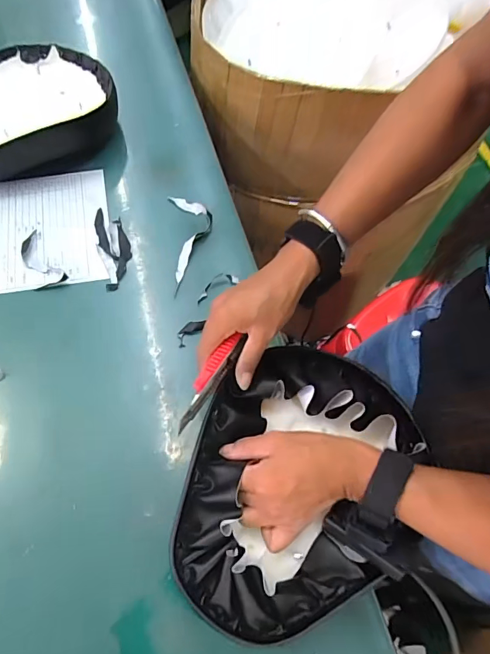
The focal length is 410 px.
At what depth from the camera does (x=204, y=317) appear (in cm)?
53.2

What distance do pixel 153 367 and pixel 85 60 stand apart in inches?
21.27

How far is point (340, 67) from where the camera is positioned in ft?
2.803

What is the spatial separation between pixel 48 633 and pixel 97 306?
368 millimetres

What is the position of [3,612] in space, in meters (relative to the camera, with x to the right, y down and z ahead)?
(-0.240, 0.283, 0.341)

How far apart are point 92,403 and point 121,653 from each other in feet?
0.819

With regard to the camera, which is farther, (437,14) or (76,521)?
(437,14)

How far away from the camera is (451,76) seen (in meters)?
0.357

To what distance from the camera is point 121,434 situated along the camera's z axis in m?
0.443

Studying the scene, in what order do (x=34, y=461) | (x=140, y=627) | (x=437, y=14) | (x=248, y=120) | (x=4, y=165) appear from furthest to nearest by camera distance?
(x=437, y=14) → (x=248, y=120) → (x=4, y=165) → (x=34, y=461) → (x=140, y=627)

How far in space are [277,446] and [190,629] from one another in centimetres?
21.0

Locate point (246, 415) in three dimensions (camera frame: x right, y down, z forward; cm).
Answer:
(-0.7, 9.2, 41.2)

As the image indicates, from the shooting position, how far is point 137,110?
2.420 feet

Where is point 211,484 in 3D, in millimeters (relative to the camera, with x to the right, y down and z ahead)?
(-37, 150, 372)

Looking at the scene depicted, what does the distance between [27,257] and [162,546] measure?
16.52 inches

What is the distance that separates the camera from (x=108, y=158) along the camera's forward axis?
0.657 m

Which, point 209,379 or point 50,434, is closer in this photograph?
point 209,379

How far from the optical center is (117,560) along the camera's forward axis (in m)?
0.385

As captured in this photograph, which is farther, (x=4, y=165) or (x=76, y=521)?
(x=4, y=165)

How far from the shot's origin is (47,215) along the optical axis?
0.588 meters

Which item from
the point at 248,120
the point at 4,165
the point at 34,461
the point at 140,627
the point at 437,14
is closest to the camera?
the point at 140,627

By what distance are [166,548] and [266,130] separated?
0.688 m

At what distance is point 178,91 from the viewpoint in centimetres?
76.8
